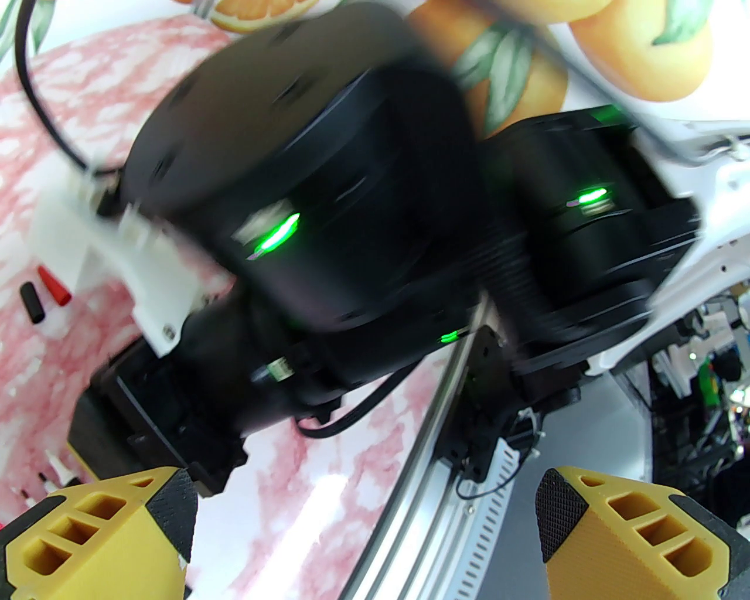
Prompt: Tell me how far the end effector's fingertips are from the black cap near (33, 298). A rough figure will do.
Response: ~269 mm

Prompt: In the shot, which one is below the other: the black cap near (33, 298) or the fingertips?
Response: the fingertips

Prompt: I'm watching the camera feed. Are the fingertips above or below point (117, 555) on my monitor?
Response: above

